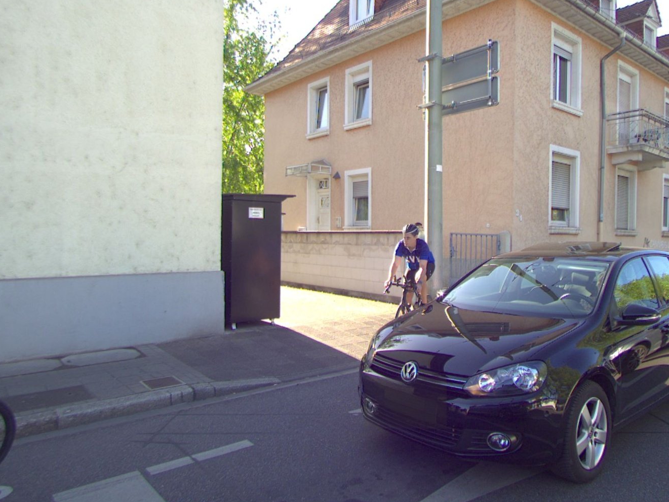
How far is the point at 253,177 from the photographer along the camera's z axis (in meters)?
29.4

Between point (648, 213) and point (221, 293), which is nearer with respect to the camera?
point (221, 293)

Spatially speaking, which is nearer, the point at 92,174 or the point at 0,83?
the point at 0,83

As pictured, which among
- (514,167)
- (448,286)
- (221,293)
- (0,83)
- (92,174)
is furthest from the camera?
(514,167)

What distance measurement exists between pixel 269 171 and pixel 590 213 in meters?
12.1

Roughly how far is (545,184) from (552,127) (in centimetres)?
150

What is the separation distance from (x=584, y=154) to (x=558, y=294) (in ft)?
35.3

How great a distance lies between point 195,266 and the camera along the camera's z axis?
7048 millimetres

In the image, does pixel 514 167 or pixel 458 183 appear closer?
pixel 514 167

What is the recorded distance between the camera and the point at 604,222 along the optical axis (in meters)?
14.8

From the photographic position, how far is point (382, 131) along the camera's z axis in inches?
608

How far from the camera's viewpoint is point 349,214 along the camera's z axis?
1683 centimetres

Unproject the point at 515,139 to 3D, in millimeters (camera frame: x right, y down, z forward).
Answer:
(4350, -2582, 11933)

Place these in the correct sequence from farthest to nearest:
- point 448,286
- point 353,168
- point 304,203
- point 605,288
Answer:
point 304,203
point 353,168
point 448,286
point 605,288

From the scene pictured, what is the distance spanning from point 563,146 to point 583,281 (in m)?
8.79

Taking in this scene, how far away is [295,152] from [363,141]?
390 centimetres

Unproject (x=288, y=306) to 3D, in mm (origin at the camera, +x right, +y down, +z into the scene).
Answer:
(-879, 1013, 9595)

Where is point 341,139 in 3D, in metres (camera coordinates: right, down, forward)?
(0.22, -3.64, 17.01)

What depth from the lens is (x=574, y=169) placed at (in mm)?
14096

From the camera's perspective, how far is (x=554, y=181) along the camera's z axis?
13.4 m

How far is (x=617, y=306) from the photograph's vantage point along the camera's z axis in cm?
431

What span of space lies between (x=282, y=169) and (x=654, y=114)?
12803mm

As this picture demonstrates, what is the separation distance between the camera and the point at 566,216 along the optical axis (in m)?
14.3
